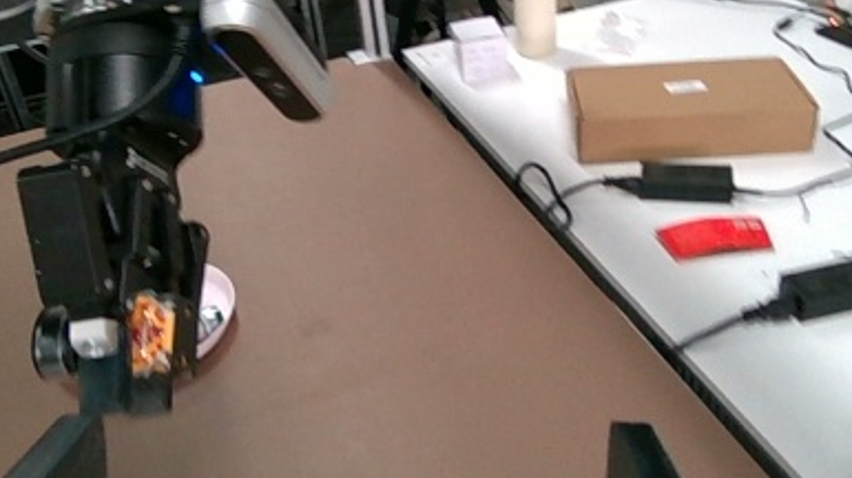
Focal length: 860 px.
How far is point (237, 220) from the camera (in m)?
1.070
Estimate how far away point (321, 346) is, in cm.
84.7
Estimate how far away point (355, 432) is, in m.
0.746
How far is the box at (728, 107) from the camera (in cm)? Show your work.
True size ≈ 29.9 cm
Opposite edges: (574, 116), (814, 102)
Apparent size = √((814 − 574)² + (116 − 102)²) = 240 px
Distance from the camera = focal length × true size ÷ apparent size = 860 × 29.9 ÷ 240 = 107.1 cm
